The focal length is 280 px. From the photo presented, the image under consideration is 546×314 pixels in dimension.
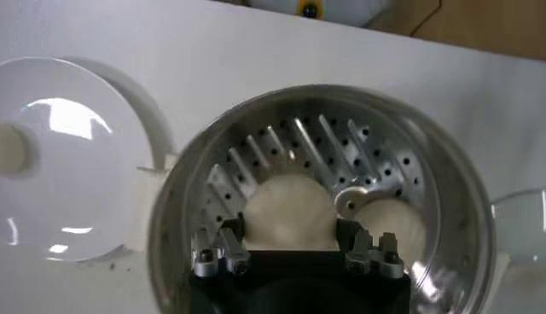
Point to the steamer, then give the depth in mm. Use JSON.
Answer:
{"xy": [444, 184], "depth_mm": 271}

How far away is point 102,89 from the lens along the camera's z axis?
410 mm

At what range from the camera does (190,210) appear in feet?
0.98

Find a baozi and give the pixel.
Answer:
(288, 207)

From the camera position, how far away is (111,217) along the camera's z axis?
0.46 metres

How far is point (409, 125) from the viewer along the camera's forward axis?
0.846 ft

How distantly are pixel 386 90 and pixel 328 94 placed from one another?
22.9cm

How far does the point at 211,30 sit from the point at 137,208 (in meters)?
0.28

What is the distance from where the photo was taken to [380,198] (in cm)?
29.6

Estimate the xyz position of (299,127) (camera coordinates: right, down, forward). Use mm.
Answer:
(24, -32, 288)

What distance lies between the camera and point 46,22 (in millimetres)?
411

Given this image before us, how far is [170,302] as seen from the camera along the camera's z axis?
0.26 m

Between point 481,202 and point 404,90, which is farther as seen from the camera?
point 404,90

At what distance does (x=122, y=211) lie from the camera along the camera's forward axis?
1.475ft

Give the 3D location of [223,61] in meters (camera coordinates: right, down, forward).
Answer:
(-0.079, -0.144, 0.417)

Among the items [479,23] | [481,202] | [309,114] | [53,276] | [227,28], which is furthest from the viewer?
[479,23]

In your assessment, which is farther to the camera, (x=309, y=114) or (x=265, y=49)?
(x=265, y=49)

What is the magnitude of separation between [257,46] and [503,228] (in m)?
0.49

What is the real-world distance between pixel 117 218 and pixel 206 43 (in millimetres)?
315
